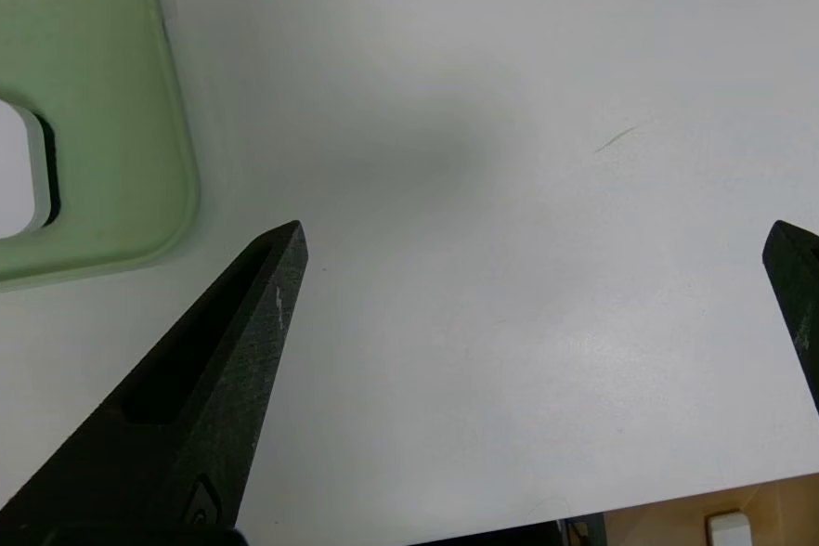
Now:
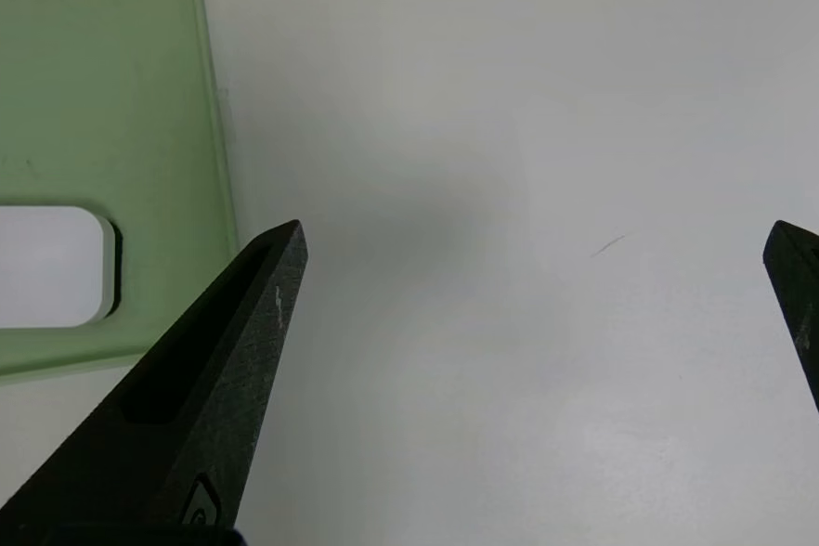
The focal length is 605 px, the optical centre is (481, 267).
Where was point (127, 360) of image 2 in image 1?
[80, 275]
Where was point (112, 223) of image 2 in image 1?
[38, 116]
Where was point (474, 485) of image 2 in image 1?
[464, 399]
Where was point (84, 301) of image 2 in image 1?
[15, 209]
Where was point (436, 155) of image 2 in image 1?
[416, 32]
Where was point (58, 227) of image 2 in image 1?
out of view
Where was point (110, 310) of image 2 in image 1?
[49, 218]
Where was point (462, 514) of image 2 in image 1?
[452, 429]
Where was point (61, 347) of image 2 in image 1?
[0, 260]
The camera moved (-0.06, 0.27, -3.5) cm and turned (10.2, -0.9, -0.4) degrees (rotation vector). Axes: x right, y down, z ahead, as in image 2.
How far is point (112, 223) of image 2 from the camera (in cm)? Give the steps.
Same point in image 1: (38, 116)
Lens distortion: small
Without the rotation = (38, 116) rotated by (-10.2, 0.9, 0.4) degrees = (65, 225)
Parallax in x = 65 - 112 = -47 px
Pixels from centre = 65 - 481 = -416 px
Depth = (focal length * move right - pixels from centre * move ahead) / parallax = (605 * (-0.06) - (-416) * (-3.5)) / (-47) = (-36.3 - 1456) / (-47) = -1492.3 / (-47) = 31.8 cm
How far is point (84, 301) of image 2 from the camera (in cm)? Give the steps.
Same point in image 1: (15, 209)
Lens distortion: small
Without the rotation = (15, 209) rotated by (-10.2, 0.9, 0.4) degrees = (31, 314)
Parallax in x = 31 - 84 = -53 px
Pixels from centre = 31 - 481 = -450 px
Depth = (focal length * move right - pixels from centre * move ahead) / parallax = (605 * (-0.06) - (-450) * (-3.5)) / (-53) = (-36.3 - 1575) / (-53) = -1611.3 / (-53) = 30.4 cm
